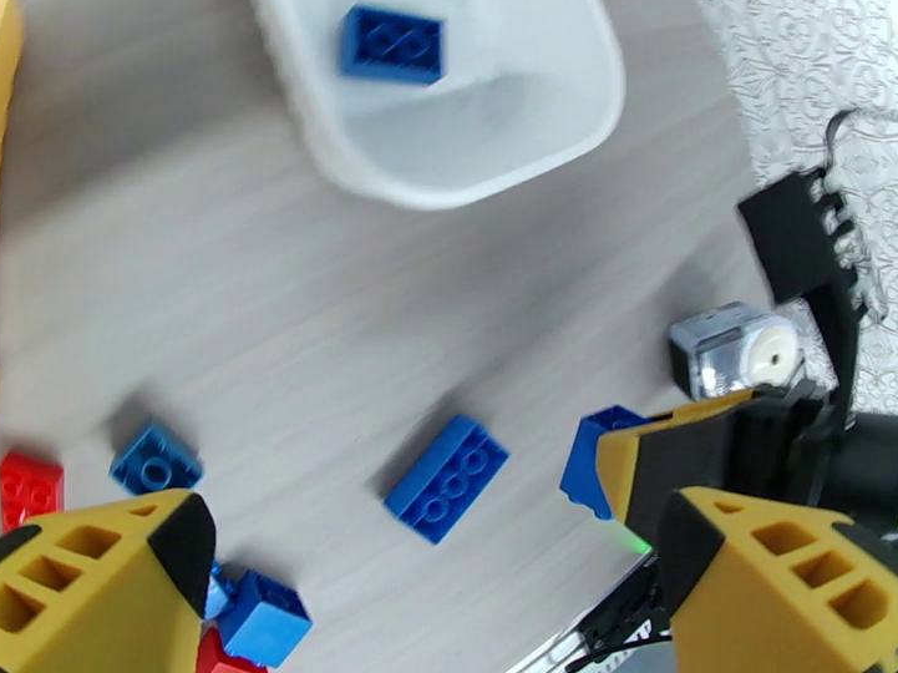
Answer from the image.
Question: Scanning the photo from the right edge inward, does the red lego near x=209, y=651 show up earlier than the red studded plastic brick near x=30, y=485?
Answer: yes

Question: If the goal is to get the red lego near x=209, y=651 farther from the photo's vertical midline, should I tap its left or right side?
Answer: right

